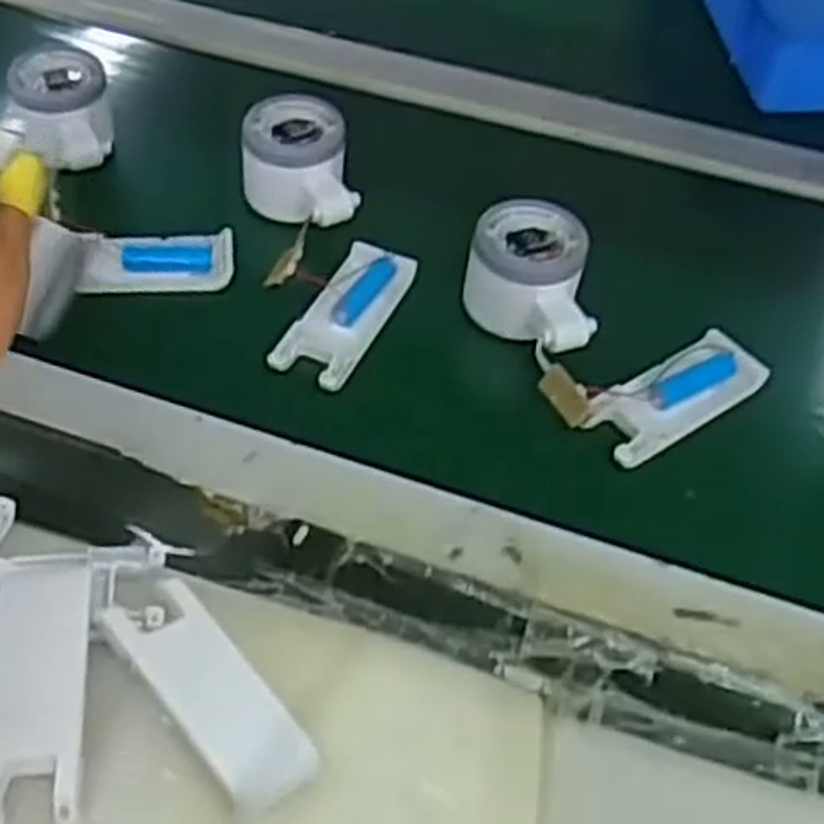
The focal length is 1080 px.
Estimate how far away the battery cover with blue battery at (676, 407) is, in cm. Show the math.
Endpoints: (613, 459), (765, 365)
Real span ≈ 9.1 cm
Apparent span = √((765 − 613)² + (459 − 365)²) = 179 px
Distance from the camera = focal length × real span / apparent span = 1080 × 9.1 / 179 = 54.9 cm
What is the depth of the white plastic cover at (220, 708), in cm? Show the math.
Endpoints: (118, 605), (275, 803)
Real span ≈ 9.8 cm
Apparent span = √((275 − 118)² + (803 − 605)²) = 253 px
Distance from the camera = focal length × real span / apparent span = 1080 × 9.8 / 253 = 41.8 cm
